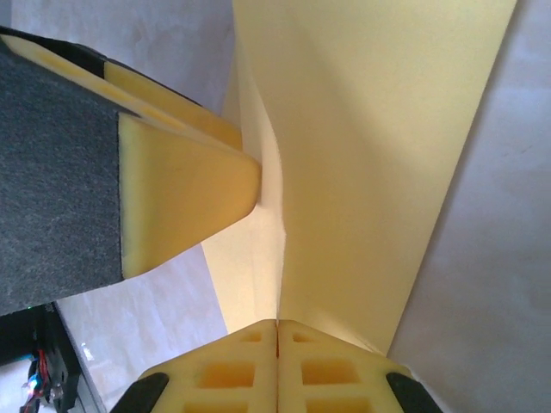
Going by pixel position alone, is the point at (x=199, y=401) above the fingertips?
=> No.
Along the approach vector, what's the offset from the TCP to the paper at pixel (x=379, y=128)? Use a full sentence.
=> The along-axis distance from the fingertips to the paper at pixel (x=379, y=128) works out to 2.7 cm.
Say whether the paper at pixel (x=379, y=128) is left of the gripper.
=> No
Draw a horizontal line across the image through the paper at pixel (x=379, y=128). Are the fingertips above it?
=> No.
